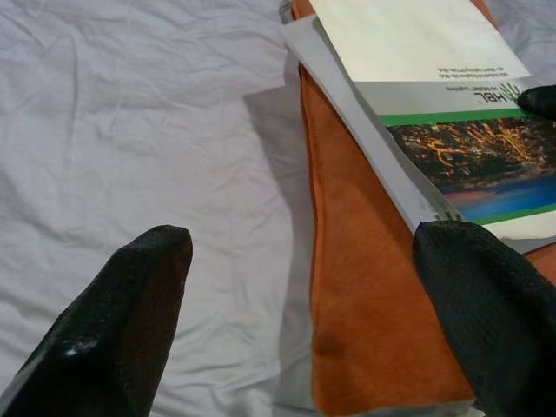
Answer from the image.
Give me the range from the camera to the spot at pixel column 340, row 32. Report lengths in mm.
Roughly 283 millimetres.
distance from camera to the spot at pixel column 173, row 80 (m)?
Roughly 0.394 metres.
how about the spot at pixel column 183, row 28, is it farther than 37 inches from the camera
No.
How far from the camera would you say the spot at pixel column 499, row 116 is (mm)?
Roughly 258 millimetres.
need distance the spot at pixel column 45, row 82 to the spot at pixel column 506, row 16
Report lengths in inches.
Roughly 23.4 inches.
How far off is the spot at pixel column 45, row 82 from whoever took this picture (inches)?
Roughly 14.7 inches.
